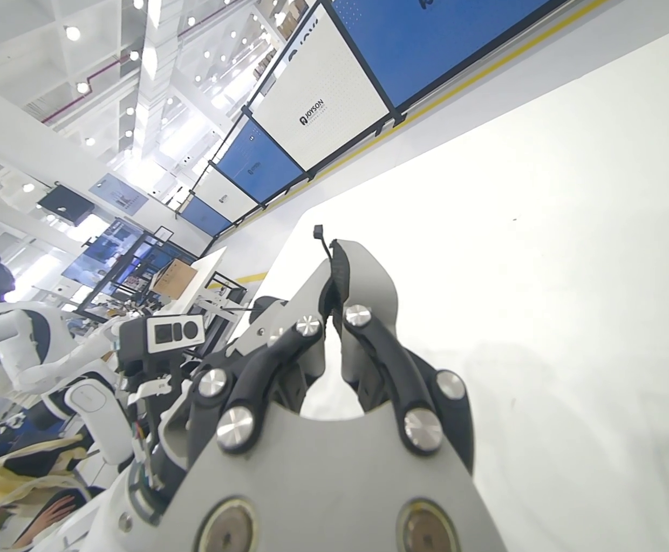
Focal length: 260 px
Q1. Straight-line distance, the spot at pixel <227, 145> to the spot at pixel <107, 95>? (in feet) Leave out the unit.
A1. 11.0

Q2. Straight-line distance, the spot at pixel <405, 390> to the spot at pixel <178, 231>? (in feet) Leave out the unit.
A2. 17.3

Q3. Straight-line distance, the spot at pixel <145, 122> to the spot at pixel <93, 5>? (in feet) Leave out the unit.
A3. 5.5

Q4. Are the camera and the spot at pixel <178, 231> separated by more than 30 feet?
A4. nope

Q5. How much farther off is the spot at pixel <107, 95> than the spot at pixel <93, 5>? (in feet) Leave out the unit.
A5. 3.3

